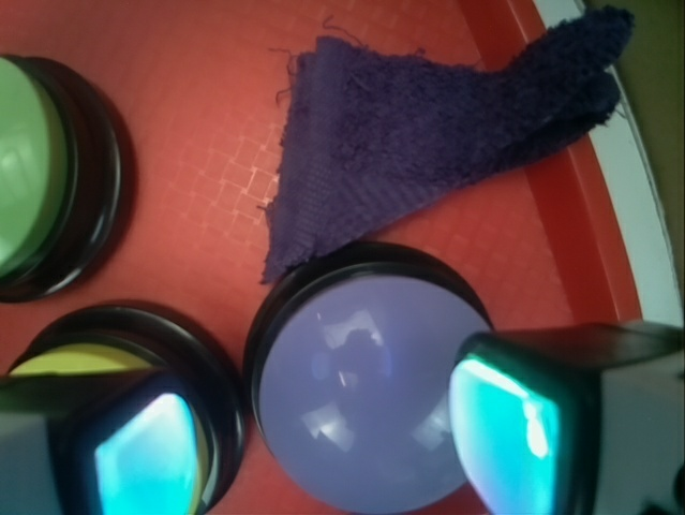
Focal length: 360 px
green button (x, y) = column 27, row 172
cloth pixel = column 429, row 129
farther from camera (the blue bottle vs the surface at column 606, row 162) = No blue bottle visible.
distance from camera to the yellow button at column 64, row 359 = 8.7 centimeters.
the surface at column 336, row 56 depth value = 10.4 centimeters.
